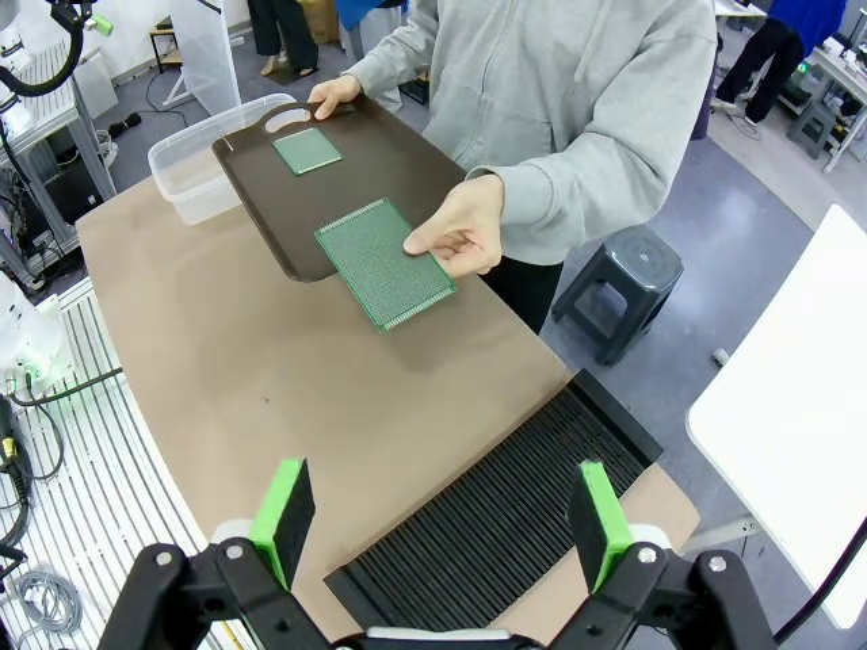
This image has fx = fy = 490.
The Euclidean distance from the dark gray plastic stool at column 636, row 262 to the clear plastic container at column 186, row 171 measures 134.3 centimetres.
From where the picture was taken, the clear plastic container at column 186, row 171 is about 88.4 centimetres away.
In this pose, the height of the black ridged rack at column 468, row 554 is 4.7 centimetres.
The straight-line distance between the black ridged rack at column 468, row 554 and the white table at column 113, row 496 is 62.9 centimetres.
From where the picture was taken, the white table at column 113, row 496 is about 70.4 centimetres away.
